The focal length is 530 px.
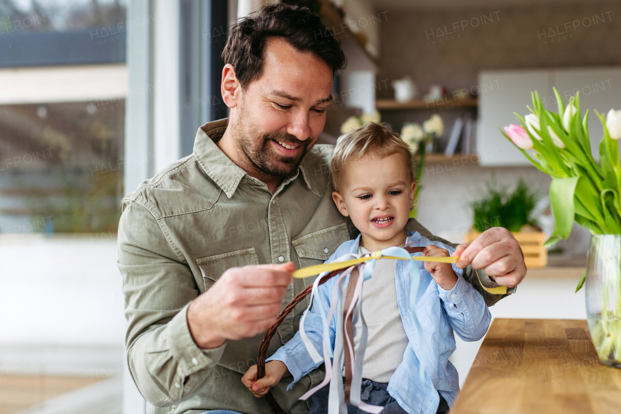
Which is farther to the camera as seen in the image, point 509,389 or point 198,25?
point 198,25

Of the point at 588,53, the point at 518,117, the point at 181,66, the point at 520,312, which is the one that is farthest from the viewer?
the point at 588,53

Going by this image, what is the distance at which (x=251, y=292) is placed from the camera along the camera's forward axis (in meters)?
0.90

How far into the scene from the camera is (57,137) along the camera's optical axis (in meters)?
1.51

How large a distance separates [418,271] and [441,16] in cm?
467

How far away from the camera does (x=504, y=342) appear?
1.23 m

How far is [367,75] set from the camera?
436 cm

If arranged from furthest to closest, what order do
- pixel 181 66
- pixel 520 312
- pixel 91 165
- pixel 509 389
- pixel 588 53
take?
pixel 588 53 > pixel 520 312 > pixel 181 66 > pixel 91 165 > pixel 509 389

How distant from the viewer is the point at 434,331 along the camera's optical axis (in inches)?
48.4

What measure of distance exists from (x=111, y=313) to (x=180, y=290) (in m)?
0.70

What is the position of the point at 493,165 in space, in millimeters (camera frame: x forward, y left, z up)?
(4766, -1656, 373)

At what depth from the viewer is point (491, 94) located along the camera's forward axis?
4578 mm

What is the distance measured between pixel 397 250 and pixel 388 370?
37 centimetres

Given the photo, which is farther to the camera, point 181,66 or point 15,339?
point 181,66

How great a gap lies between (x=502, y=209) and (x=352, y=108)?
1247mm

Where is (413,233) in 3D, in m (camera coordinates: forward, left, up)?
(1.46, -0.29, -0.07)

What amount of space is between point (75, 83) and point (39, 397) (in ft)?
2.97

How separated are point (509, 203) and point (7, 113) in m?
2.69

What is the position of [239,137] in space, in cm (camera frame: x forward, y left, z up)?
(150, 20, 20)

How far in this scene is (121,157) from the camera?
72.8 inches

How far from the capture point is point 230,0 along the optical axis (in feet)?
8.04

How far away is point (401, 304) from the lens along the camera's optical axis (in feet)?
4.27

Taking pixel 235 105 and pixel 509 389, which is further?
pixel 235 105
